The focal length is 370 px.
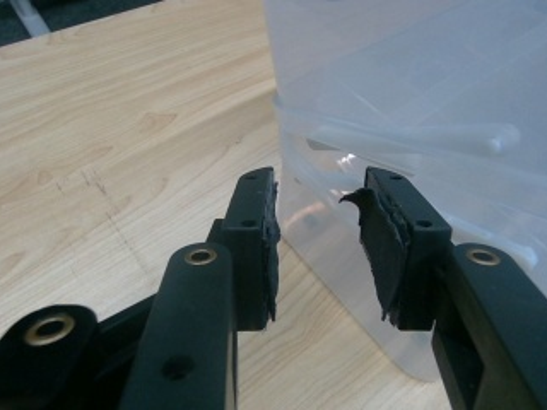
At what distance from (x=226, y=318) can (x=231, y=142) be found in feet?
0.98

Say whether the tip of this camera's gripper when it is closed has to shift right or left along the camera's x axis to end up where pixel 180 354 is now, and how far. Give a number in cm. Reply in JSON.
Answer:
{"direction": "left", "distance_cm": 2.9}

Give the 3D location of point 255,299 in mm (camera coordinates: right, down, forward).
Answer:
(-4, 22, 87)

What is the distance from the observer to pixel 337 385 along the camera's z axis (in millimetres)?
241

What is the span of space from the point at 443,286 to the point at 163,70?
1.269ft

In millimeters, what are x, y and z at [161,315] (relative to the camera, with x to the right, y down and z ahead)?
(-18, 18, 61)

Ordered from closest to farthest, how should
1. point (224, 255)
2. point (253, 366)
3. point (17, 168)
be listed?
point (224, 255) < point (253, 366) < point (17, 168)

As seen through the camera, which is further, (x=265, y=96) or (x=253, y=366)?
(x=265, y=96)

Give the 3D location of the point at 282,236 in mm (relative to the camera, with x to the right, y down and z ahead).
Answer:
(8, 25, 297)

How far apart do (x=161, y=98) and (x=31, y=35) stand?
4.514ft

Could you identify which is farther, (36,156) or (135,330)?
(36,156)

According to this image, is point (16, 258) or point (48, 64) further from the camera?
point (48, 64)

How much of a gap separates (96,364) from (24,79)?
1.333ft

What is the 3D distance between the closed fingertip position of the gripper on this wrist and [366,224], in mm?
16

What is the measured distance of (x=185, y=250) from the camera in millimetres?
79

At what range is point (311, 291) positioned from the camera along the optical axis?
0.28 m

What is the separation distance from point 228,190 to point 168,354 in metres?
0.27

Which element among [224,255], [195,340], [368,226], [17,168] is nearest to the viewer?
[195,340]

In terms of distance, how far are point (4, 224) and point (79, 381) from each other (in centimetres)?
29.2

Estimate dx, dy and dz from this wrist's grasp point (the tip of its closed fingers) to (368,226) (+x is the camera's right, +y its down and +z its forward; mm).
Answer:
(14, -1, 1)

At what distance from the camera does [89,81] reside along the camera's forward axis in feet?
1.25

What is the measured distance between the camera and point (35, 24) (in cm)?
141.0

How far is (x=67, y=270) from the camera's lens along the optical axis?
0.27m

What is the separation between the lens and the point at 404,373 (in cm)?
24.7

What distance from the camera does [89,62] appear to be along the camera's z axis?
39.4 centimetres

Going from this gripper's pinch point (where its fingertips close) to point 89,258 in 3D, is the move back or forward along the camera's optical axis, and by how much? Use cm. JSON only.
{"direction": "forward", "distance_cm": 16.6}

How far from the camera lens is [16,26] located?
1.44 metres
